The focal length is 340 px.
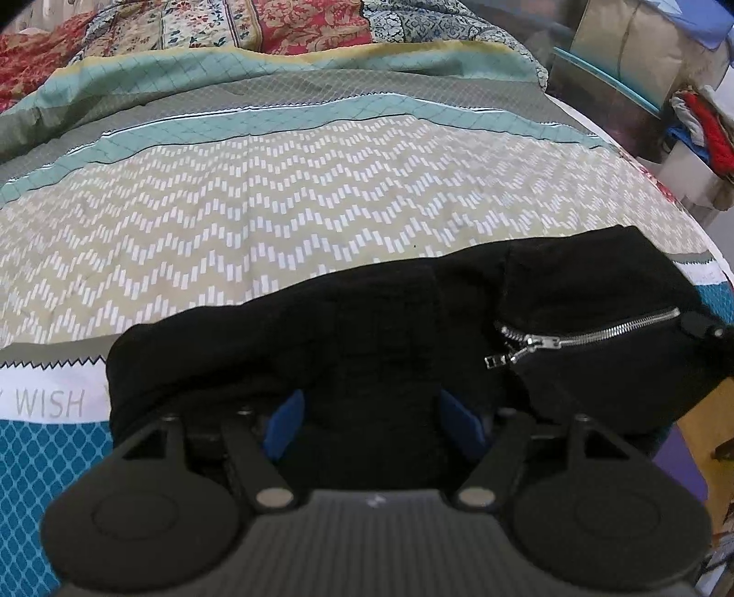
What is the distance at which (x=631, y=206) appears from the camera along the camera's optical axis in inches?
14.77

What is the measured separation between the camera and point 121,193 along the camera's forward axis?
25.7 centimetres

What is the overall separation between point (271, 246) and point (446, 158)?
215 mm

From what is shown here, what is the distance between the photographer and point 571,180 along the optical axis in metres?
0.37

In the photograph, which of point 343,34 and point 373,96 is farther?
point 343,34

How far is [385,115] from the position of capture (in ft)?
1.28

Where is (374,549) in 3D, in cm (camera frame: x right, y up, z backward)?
(0.0, -3.8, -4.7)

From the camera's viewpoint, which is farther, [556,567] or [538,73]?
[538,73]

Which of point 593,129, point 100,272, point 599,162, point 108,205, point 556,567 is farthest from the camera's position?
point 593,129

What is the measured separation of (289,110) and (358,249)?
283mm

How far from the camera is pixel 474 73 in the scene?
601 millimetres

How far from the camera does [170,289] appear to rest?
0.21 m

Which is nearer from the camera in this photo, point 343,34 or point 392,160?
point 392,160

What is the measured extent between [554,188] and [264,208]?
0.32 meters

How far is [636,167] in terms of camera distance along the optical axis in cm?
50.9

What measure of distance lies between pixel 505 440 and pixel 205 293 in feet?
0.66

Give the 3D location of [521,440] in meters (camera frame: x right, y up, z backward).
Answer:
(0.039, -0.033, -0.081)

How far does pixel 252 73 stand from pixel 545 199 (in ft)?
1.52

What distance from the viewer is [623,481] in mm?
55

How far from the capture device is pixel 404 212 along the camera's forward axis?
277 mm

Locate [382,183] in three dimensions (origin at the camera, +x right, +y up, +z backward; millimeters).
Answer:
(7, 124, -303)

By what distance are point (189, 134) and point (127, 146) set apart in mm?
88

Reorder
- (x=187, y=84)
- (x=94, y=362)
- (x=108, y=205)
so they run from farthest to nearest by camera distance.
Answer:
(x=187, y=84) > (x=108, y=205) > (x=94, y=362)
